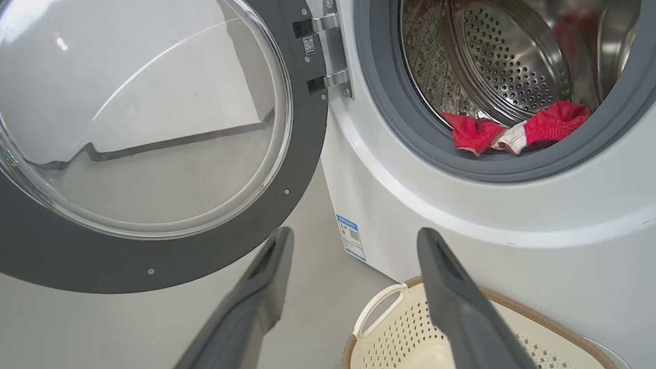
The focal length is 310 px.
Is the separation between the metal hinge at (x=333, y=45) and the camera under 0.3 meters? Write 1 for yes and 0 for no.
0
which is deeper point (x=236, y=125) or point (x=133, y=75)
point (x=236, y=125)
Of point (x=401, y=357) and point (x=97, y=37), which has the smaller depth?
point (x=97, y=37)
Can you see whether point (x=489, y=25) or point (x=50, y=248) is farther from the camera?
point (x=489, y=25)
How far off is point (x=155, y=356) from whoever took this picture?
0.619 meters
